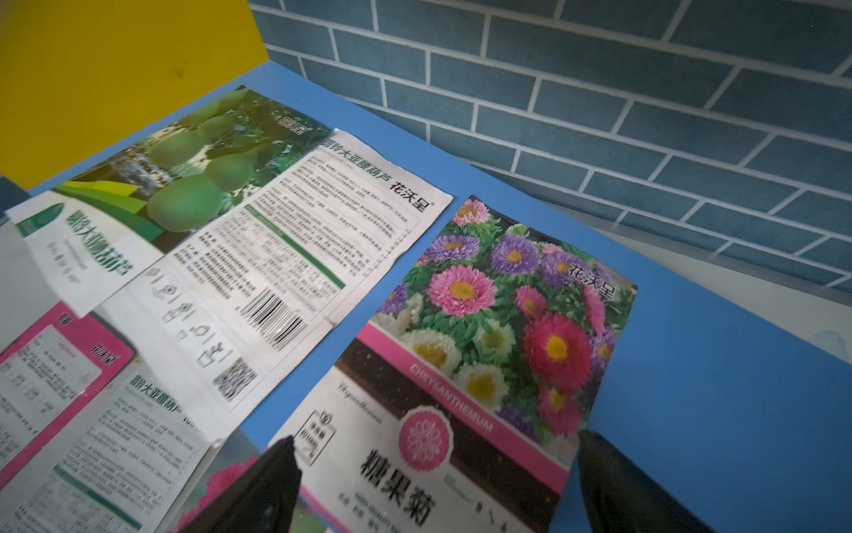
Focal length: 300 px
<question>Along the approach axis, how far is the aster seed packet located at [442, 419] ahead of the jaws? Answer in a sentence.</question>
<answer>The gripper's remaining advance to be level with the aster seed packet is 3.5 centimeters.</answer>
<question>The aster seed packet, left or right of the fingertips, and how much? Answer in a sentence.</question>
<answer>The sideways correction needed to align the end effector with the aster seed packet is 0.5 centimeters right.</answer>
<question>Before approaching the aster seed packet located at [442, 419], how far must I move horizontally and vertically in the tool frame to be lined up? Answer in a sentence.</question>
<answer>Aligning the claw with the aster seed packet located at [442, 419] in the gripper's frame takes 0.5 centimeters right and 3.0 centimeters down.</answer>
